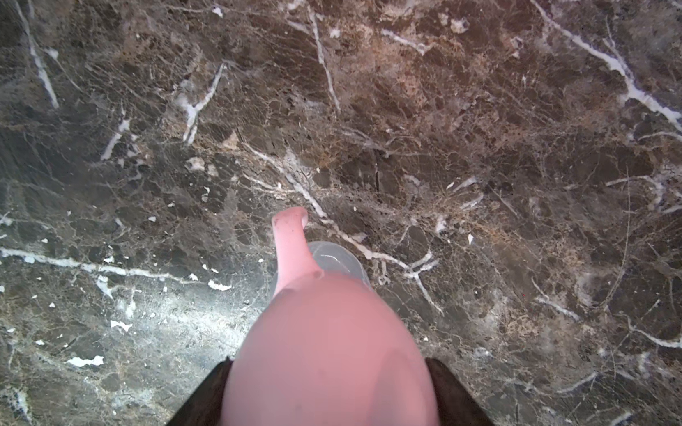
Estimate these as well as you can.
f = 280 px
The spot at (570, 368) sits 11 inches from the camera.
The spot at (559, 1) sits 10 inches from the camera.
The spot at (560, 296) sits 11 inches from the camera.
